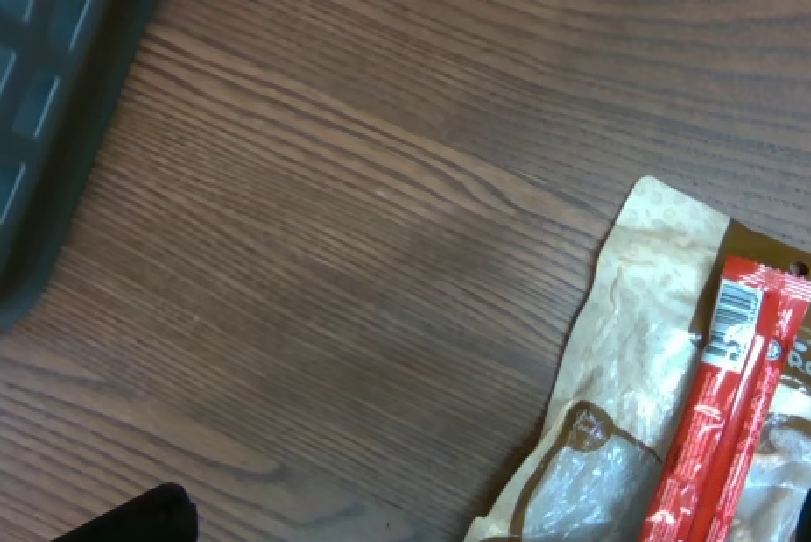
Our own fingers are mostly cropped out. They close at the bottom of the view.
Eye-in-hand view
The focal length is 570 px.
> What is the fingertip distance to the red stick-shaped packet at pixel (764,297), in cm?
about 16.1 centimetres
